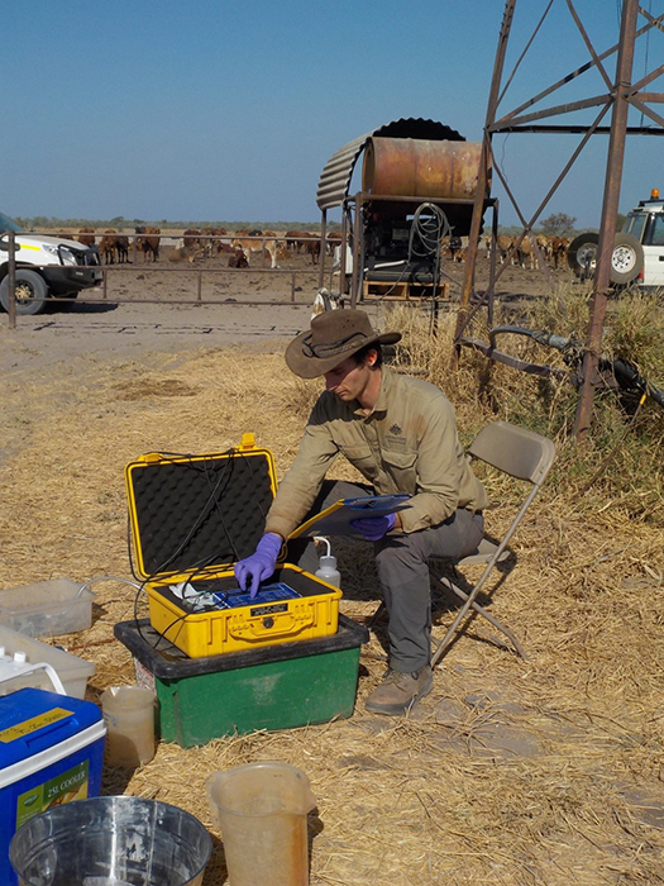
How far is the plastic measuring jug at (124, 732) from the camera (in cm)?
328.5
